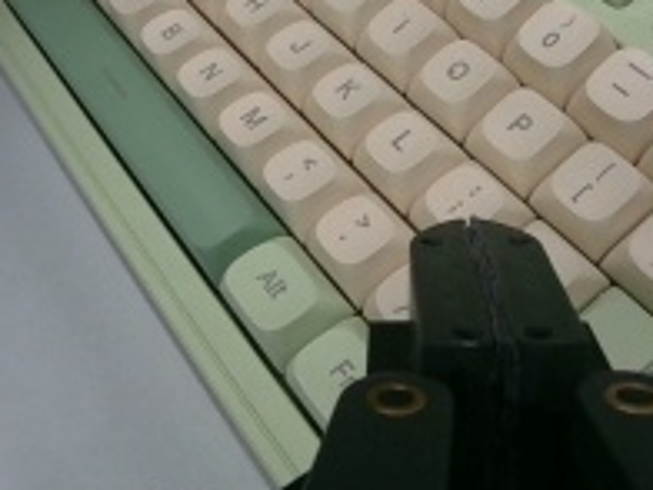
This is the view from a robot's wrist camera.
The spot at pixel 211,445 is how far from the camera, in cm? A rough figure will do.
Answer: around 16 centimetres
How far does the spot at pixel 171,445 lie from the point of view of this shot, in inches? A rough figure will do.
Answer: around 6 inches
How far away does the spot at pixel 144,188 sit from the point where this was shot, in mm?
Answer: around 162 millimetres
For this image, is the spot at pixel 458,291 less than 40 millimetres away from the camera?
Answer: no
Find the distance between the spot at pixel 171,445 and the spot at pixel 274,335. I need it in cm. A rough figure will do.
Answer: around 4 centimetres
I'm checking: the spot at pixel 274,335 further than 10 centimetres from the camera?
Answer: yes
